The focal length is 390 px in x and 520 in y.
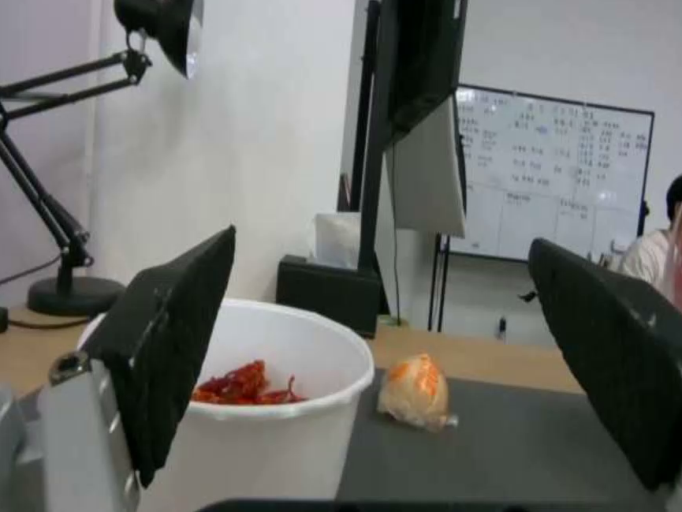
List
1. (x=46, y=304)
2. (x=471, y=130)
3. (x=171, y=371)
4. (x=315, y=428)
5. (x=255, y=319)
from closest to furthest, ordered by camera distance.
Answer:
(x=171, y=371) → (x=315, y=428) → (x=255, y=319) → (x=46, y=304) → (x=471, y=130)

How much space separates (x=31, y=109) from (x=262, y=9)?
1.480ft

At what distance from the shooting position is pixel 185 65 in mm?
673

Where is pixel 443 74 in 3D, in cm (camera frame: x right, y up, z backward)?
(22.4, 29.6, -82.0)

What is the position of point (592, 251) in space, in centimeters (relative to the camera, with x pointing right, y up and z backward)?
(199.4, 2.8, -295.2)

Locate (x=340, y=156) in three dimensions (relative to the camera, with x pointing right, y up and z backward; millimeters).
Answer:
(-1, 169, -862)

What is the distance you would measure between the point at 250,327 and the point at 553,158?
3.06m

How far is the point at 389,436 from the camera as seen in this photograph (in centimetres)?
42.8

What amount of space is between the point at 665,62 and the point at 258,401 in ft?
12.50

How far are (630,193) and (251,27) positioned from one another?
322.9 cm

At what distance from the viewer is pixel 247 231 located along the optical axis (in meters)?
0.86

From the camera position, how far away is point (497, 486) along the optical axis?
14.64 inches

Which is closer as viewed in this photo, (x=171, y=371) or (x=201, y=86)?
(x=171, y=371)

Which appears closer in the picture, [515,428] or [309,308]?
[515,428]

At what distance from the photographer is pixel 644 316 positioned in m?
0.08

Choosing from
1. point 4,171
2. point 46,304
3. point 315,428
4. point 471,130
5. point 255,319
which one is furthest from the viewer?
point 471,130

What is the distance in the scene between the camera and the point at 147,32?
672 mm

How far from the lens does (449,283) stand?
10.150 feet

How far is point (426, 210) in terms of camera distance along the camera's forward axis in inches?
79.21

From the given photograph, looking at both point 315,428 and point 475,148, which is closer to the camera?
point 315,428

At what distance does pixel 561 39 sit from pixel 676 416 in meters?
3.49

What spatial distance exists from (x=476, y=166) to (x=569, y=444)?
261.9 cm

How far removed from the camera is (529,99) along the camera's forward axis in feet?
9.30
